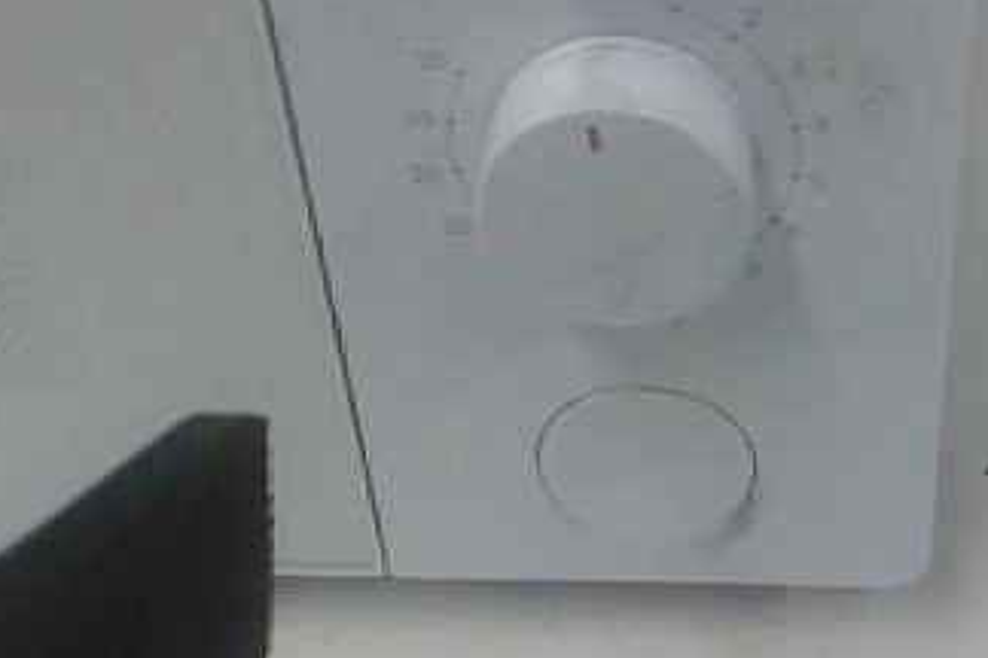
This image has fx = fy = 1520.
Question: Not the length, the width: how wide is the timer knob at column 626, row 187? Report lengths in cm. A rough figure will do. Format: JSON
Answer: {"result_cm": 4}

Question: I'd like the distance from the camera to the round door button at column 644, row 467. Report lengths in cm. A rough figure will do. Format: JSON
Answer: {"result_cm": 25}

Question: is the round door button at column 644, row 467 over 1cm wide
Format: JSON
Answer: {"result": true}

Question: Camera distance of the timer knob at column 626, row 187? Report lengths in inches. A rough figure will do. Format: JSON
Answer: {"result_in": 8}

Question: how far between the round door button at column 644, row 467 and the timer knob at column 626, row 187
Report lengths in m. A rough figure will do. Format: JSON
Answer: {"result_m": 0.07}

